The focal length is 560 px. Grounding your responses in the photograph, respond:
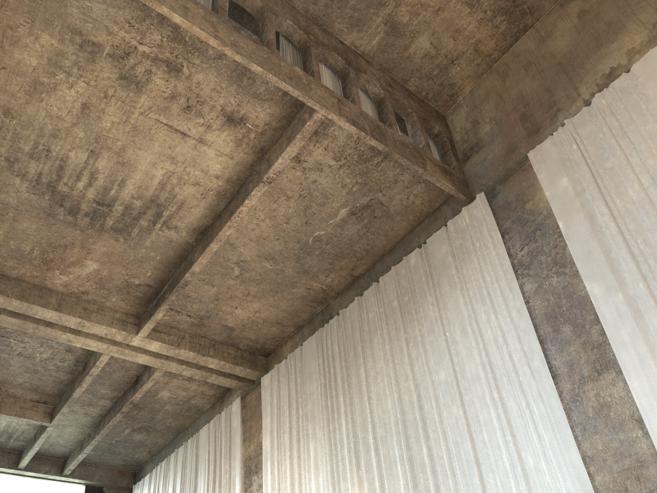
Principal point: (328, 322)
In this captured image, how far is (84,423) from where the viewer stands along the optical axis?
58.2ft

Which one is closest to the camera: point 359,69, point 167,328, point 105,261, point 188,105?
point 188,105

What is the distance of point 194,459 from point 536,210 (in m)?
12.1

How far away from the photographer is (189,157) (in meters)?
10.0

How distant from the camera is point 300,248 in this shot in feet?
39.7

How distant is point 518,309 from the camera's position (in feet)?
29.1

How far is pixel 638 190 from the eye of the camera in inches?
306

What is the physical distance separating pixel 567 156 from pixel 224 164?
19.1 feet

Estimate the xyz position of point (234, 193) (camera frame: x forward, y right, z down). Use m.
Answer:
(10.76, -1.79, -2.46)

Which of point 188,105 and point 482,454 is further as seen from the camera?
point 188,105

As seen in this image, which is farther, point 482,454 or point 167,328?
point 167,328

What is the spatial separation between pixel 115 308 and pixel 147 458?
8.79 m

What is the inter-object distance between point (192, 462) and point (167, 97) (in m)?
11.1

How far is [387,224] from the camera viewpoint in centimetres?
1175

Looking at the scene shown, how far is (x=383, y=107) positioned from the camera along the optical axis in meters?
10.6

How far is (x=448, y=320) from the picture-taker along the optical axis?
32.9ft

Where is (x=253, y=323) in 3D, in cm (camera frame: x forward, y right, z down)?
(1417, -188, 1)

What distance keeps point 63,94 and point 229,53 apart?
2.92 m

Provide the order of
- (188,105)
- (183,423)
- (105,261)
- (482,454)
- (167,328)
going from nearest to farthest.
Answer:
(482,454), (188,105), (105,261), (167,328), (183,423)

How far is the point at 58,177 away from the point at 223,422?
8268 millimetres

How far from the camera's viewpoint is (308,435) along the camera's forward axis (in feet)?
40.8

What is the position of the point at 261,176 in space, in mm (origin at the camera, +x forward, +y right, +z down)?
(9918, -1179, -2566)

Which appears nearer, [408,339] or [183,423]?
[408,339]
